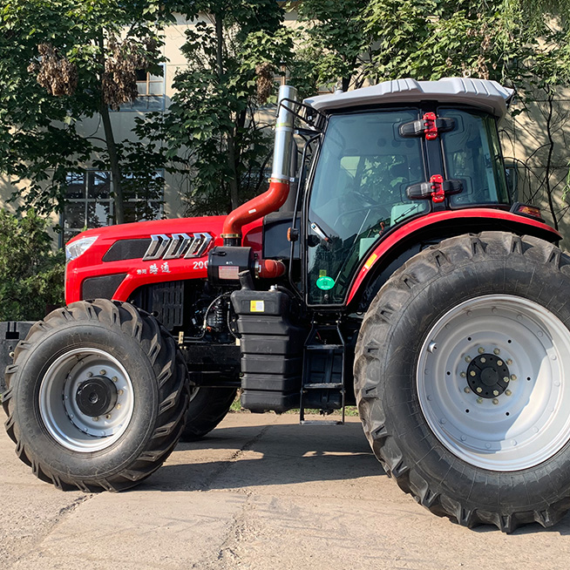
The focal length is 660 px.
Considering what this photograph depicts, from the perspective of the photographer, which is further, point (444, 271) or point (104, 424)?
point (104, 424)

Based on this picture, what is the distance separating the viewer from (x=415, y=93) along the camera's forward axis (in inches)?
159

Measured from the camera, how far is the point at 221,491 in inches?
158

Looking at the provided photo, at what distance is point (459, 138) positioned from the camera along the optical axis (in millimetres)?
4130

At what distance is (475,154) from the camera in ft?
13.6

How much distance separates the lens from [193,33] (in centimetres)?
1114

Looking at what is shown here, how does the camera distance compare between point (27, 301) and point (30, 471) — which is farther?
point (27, 301)

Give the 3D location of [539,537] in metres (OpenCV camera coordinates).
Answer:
(1.27, 1.26, 3.27)

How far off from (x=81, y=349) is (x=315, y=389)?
1.48 meters

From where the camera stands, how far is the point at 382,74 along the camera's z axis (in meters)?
9.27

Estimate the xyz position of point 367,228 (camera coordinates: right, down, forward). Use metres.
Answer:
(0.53, -0.36, 4.20)

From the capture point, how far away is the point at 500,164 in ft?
14.0

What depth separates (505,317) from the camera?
11.9 ft

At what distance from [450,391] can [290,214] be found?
5.24 feet

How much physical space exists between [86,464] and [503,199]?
309 centimetres

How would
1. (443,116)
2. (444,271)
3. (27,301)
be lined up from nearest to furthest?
(444,271), (443,116), (27,301)

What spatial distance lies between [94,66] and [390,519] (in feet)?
27.7

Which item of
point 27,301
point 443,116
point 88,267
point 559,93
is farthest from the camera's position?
point 559,93

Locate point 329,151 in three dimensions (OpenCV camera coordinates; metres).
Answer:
(0.29, -0.87, 4.27)

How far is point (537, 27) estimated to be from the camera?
25.9 feet

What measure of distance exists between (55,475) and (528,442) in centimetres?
276

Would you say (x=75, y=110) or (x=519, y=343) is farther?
(x=75, y=110)

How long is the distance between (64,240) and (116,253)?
10130 mm
